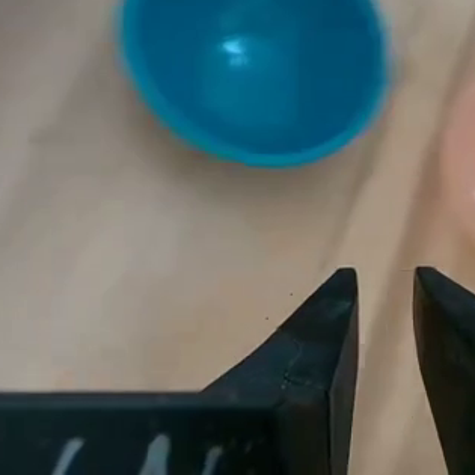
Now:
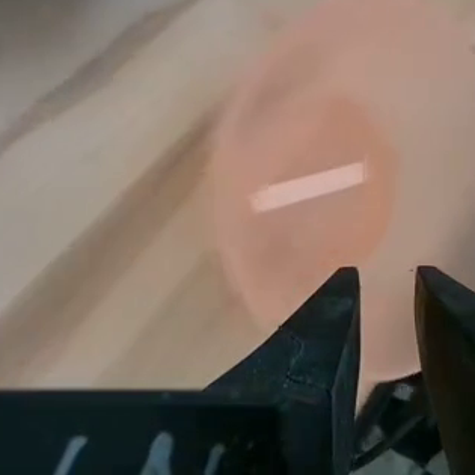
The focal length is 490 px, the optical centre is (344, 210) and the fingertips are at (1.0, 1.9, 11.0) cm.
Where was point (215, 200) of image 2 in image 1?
[454, 204]
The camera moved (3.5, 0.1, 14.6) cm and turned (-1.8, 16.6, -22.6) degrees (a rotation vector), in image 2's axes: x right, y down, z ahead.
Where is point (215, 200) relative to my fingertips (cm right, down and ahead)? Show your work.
In image 1: (454, 204)
Lens distortion: small
Corrected for the turn = (454, 204) rotated by (1.8, -16.6, 22.6) degrees = (311, 204)
Disparity in x = 311 - 215 = 96 px
Pixels from centre = 311 - 344 = -33 px
Depth = (focal length · move right - pixels from centre · move ahead) / disparity = (490 · 3.5 - (-33) · 14.6) / 96 = (1715 - (-481.8)) / 96 = 2196.8 / 96 = 22.9 cm
Right of the camera = (x - centre x) · depth / focal length = (215 - 344) · 22.9 / 490 = -6.0 cm
Down from the camera = (y - centre y) · depth / focal length = (200 - 210) · 22.9 / 490 = -0.5 cm
Offset = (right, down, depth) - fingertips = (-6.0, -0.5, 22.9) - (1.0, 1.9, 11.0) = (-7.0, -2.4, 11.9) cm
Between the fingers? no
